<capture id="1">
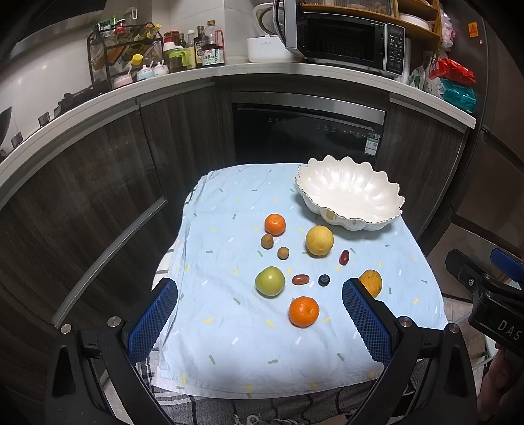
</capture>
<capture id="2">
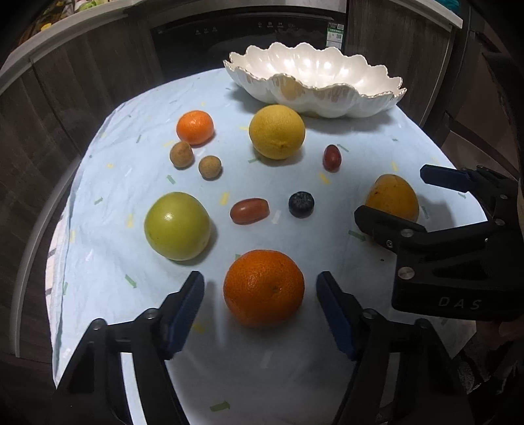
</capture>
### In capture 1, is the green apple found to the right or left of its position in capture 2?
Right.

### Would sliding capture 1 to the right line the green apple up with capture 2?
No.

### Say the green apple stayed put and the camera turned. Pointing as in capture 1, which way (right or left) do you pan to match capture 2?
Right.

